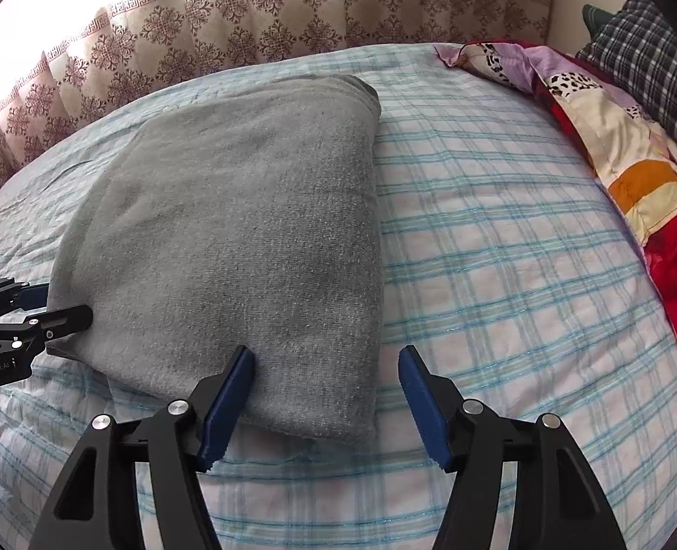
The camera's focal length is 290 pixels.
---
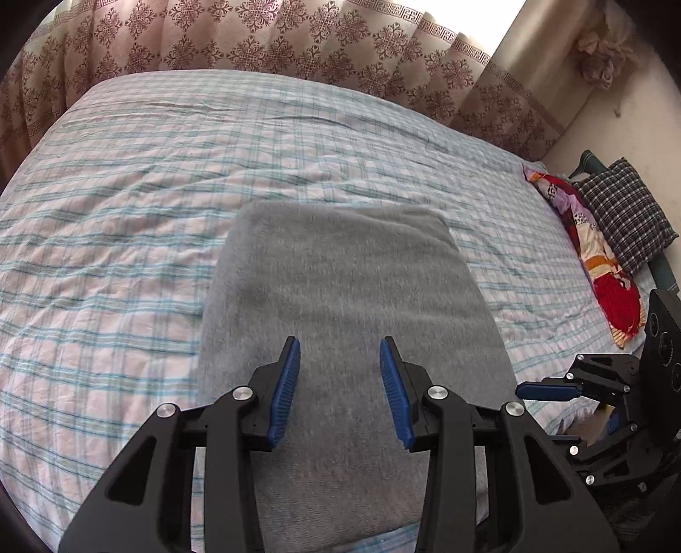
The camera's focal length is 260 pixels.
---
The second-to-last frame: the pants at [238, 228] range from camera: 134mm
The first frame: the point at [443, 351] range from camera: 135mm
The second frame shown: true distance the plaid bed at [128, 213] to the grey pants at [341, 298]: 230mm
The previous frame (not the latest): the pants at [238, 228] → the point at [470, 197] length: 160mm
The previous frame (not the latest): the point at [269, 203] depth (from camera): 138mm
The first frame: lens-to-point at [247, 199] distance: 142mm
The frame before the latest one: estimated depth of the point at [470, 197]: 188mm
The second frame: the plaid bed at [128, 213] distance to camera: 197mm
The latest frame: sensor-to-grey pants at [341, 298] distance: 180mm
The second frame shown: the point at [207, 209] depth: 236mm
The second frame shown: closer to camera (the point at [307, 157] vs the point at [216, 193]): the point at [216, 193]
